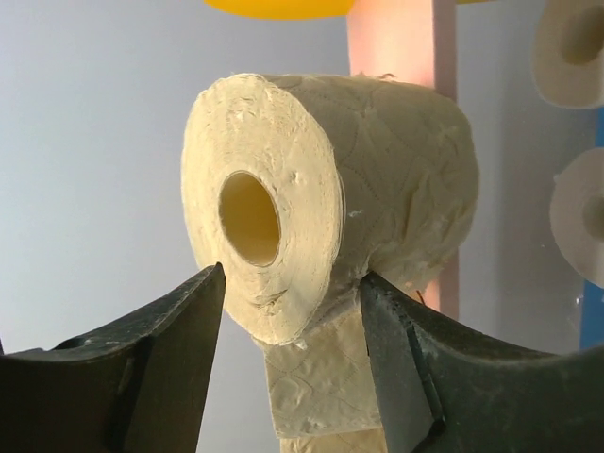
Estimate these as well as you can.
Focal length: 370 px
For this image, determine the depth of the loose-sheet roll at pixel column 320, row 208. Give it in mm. Roughly 130 mm.
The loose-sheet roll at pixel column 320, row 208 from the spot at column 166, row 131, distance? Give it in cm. Roughly 45.0 cm.
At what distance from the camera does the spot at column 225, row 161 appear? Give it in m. Roughly 0.158 m.
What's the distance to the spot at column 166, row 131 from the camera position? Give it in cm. Roughly 51.7 cm.
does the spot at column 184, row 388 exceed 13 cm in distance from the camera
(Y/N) N.
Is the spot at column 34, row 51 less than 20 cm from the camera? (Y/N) N.
